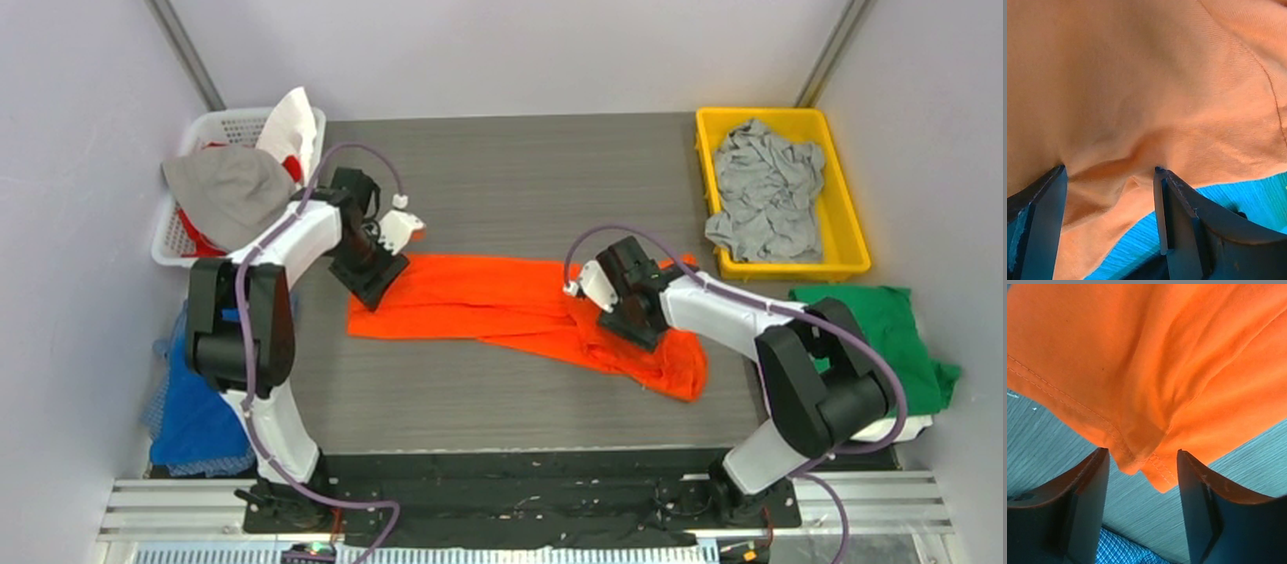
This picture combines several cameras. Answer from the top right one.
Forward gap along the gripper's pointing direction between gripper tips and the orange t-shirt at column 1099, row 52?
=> Close to 1.9 cm.
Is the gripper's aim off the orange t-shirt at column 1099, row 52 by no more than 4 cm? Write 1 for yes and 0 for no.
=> 0
